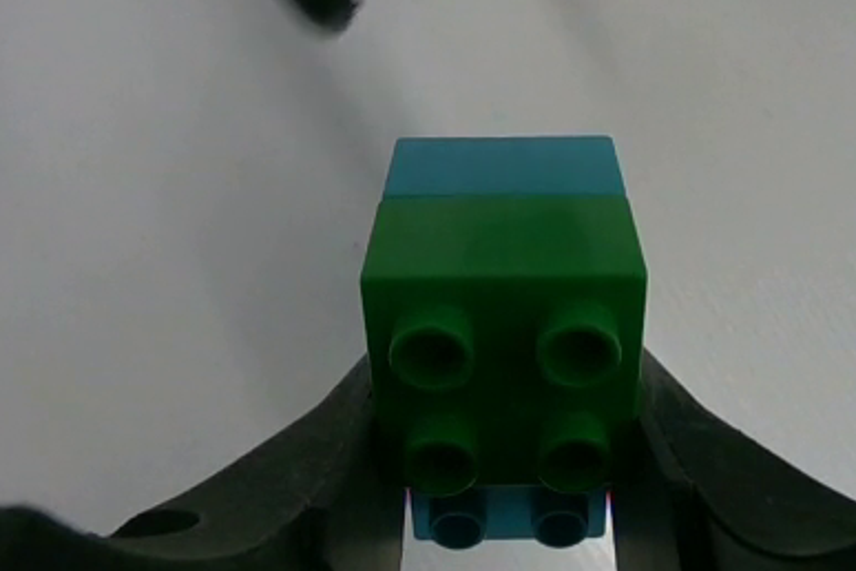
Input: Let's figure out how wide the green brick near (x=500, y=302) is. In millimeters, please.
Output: 32 millimeters
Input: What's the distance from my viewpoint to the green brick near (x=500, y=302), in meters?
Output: 0.099 meters
